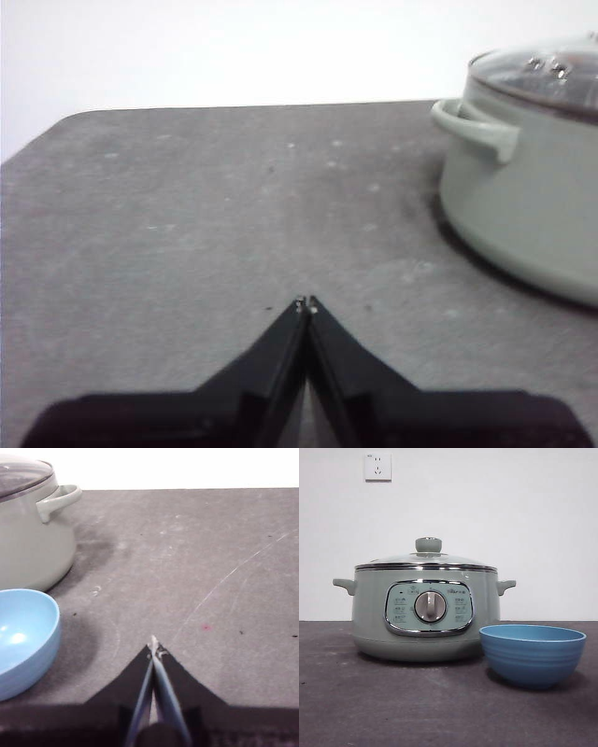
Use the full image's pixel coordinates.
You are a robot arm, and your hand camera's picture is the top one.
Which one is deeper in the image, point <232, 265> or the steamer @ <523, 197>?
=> point <232, 265>
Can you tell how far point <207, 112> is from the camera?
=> 72.3 centimetres
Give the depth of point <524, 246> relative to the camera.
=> 29.0 centimetres
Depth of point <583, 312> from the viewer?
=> 30.1 centimetres
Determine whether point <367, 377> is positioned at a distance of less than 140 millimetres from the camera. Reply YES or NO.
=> YES
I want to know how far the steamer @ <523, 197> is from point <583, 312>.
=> 9.8 centimetres
